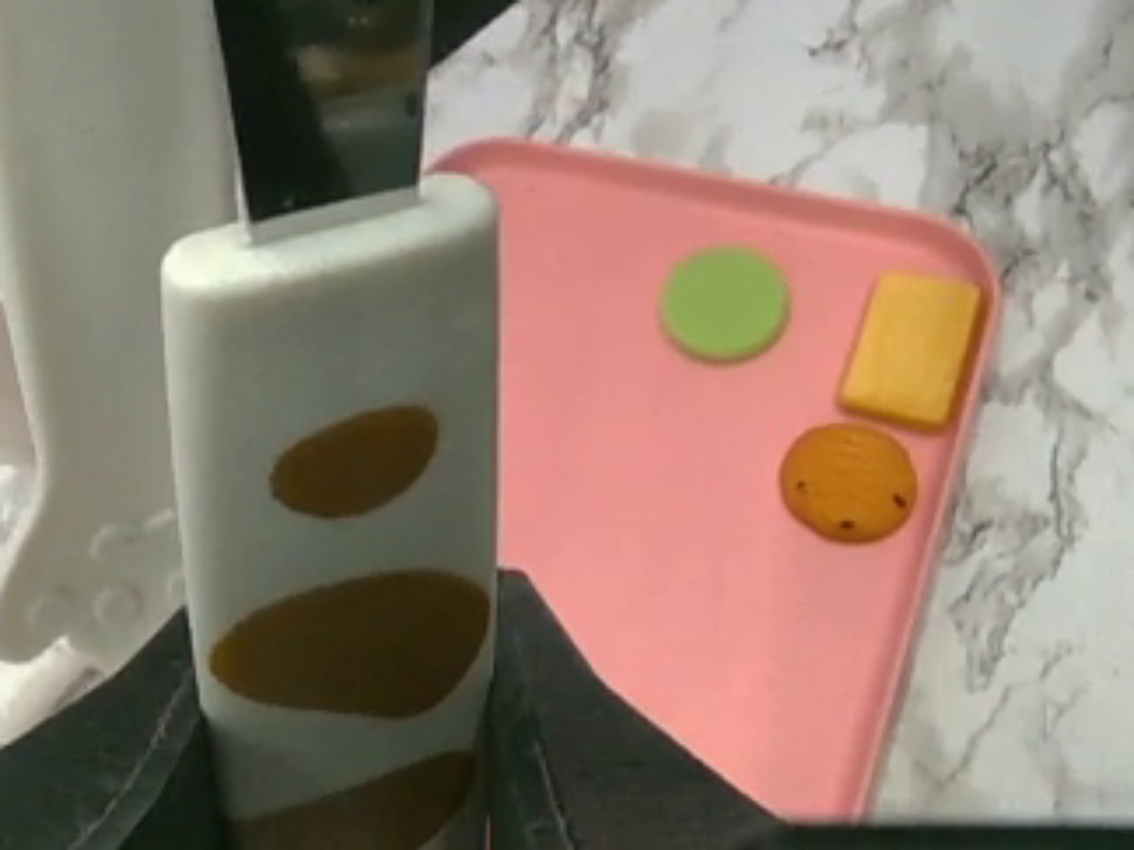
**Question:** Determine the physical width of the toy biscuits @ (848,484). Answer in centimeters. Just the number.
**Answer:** 4.3

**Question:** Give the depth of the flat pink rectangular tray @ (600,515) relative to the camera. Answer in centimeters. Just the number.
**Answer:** 47.1

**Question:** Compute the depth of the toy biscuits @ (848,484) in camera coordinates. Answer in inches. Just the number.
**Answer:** 17.7

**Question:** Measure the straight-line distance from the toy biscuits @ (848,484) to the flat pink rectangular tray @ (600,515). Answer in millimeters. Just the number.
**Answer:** 83

